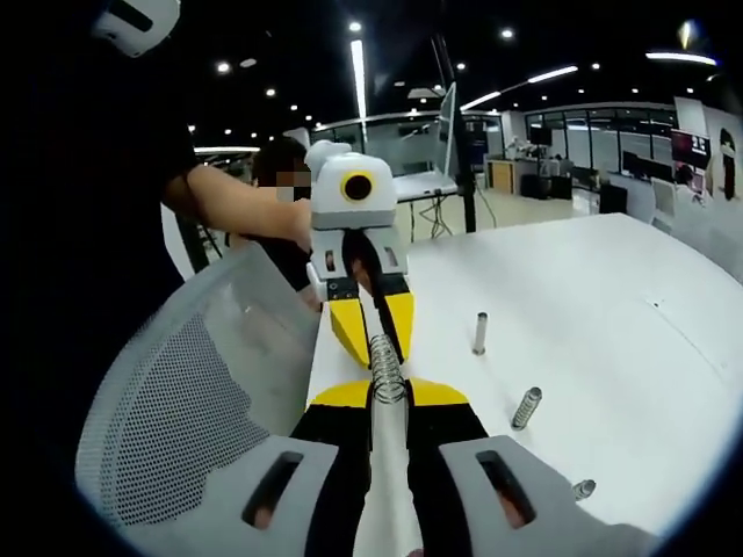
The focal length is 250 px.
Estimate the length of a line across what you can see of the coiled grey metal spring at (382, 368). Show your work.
Real size ≈ 1.6 cm
Opposite edges: (371, 370), (400, 367)
Size in pixels = √((400 - 371)² + (370 - 367)²) = 29 px
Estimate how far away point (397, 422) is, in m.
0.216
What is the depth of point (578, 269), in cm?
39.5
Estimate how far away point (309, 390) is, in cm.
26.7
